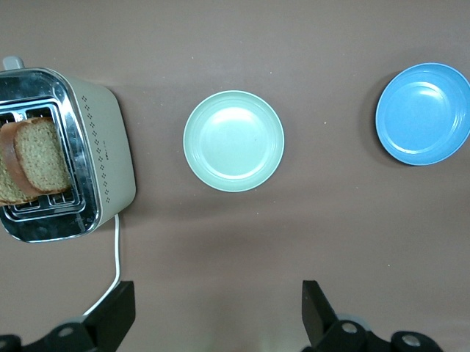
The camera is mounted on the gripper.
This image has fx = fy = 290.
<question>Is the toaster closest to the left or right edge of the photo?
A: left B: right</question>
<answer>A: left</answer>
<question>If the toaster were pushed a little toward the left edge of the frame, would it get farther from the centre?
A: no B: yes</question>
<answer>B: yes</answer>
